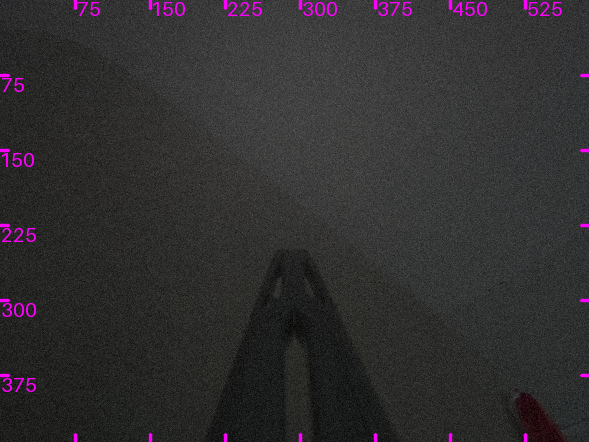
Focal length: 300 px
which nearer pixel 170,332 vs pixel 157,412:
pixel 157,412
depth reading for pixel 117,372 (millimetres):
168
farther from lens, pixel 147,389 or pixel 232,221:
pixel 232,221
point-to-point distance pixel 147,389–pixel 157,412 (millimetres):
14
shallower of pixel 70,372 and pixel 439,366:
pixel 70,372
